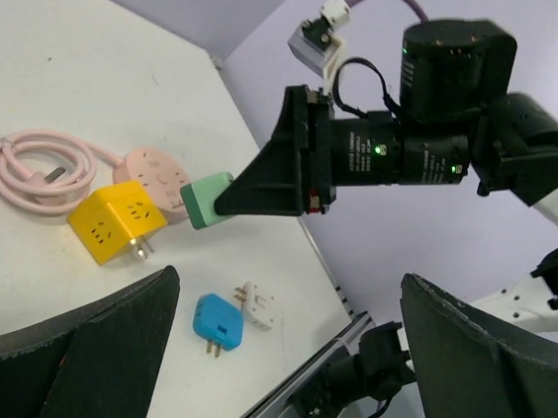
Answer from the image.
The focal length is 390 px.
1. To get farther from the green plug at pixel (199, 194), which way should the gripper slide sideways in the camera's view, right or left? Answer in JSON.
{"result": "right"}
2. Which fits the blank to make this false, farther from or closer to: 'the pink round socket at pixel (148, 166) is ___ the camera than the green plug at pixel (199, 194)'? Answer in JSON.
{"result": "closer to"}
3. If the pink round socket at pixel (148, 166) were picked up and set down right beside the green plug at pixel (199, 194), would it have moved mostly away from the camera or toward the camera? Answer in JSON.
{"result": "toward the camera"}
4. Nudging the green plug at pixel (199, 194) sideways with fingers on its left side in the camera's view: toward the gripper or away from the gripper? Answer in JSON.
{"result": "toward the gripper"}
